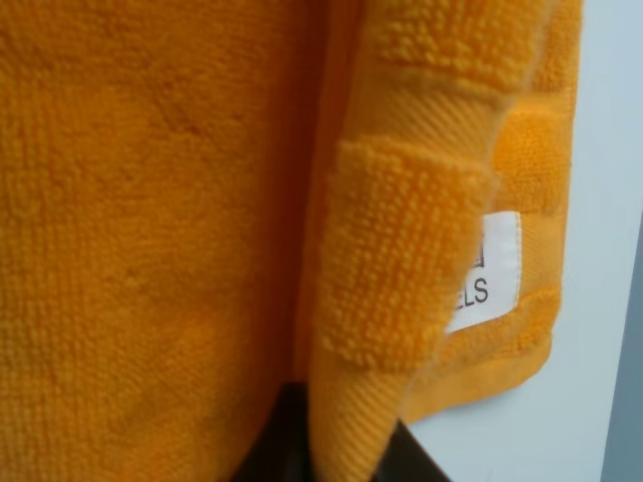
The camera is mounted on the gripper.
From the viewpoint of this shot, is the spot at pixel (x=462, y=444) under 0.4 metres away?
Answer:
Yep
The spot at pixel (x=578, y=434) or the spot at pixel (x=472, y=433): which one is nearer the camera? Reply in plain English.
Answer:
The spot at pixel (x=472, y=433), it seems.
Based on this photo, what's the distance between the spot at pixel (x=545, y=413) and the spot at pixel (x=567, y=394)? Reply in plain English.
Answer:
Just about 0.012 metres.
Estimate the camera's range to the spot at pixel (x=567, y=394). Reply in plain English.
Answer:
Depth: 0.222 metres.
how far is it the spot at pixel (x=578, y=434) to the spot at pixel (x=462, y=444)
Reply in plain English.
Answer:
Straight line: 0.065 metres.
For this image, determine the depth of the spot at pixel (x=545, y=413). Reply in plain English.
Answer:
Somewhere near 0.217 metres.
Please tell me the depth of the spot at pixel (x=546, y=418) as seen from the camera. Reply in plain English.
Answer:
0.218 metres from the camera.
